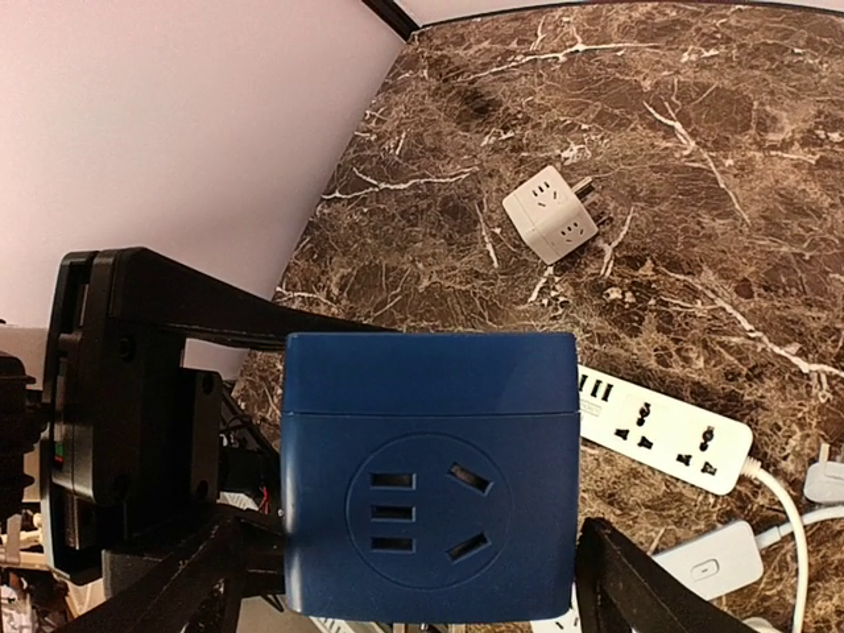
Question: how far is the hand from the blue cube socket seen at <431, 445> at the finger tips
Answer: 0.032 m

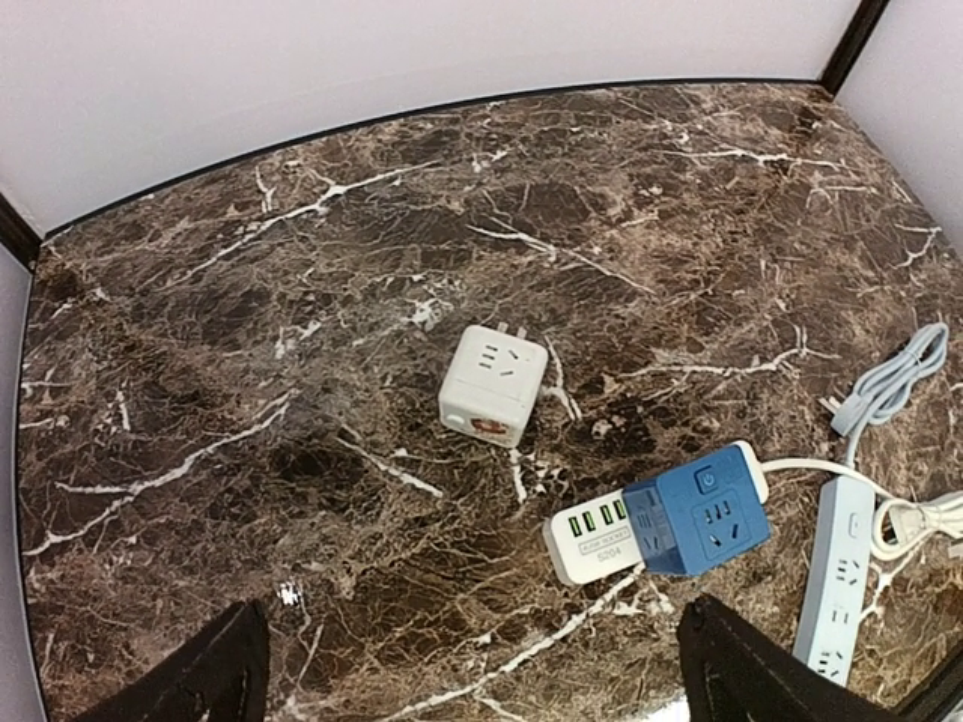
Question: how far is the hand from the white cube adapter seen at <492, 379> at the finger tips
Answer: 0.229 m

